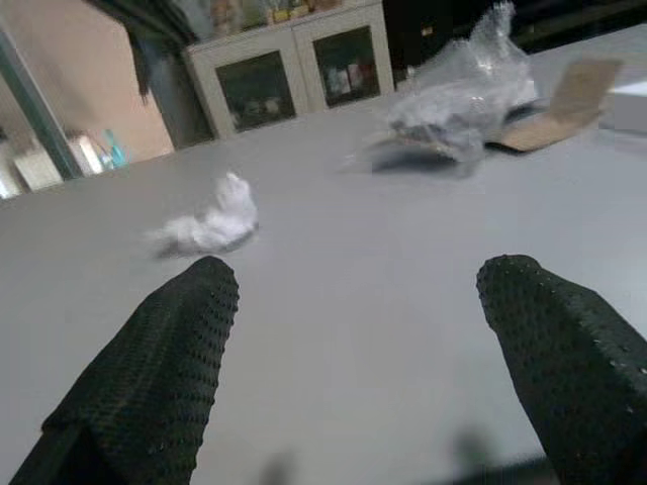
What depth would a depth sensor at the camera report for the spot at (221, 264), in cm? around 9.9 centimetres
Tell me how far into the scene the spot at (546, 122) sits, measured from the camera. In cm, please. around 38.6 centimetres
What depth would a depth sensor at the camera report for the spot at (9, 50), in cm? around 108.9 centimetres
